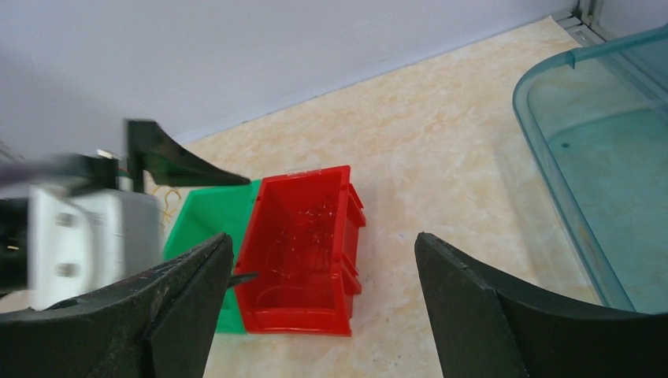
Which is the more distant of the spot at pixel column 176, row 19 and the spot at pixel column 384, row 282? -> The spot at pixel column 176, row 19.
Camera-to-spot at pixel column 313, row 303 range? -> 39.2 cm.
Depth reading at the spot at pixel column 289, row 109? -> 67.3 cm.
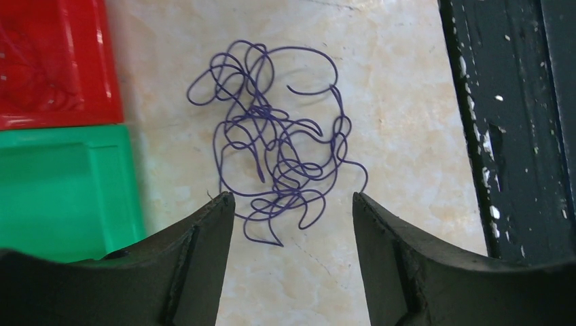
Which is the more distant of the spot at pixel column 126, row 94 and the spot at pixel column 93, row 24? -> The spot at pixel column 126, row 94.
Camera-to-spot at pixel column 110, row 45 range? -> 22.2 cm.
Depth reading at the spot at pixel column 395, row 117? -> 24.3 cm.
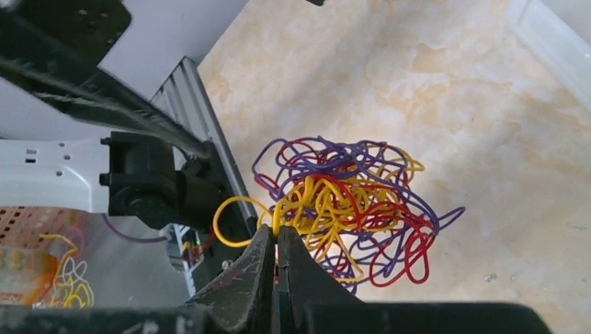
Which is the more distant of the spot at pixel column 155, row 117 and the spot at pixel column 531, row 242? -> The spot at pixel column 531, row 242.
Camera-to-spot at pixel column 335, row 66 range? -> 44.6 cm.
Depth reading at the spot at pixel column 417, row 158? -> 34.8 cm.
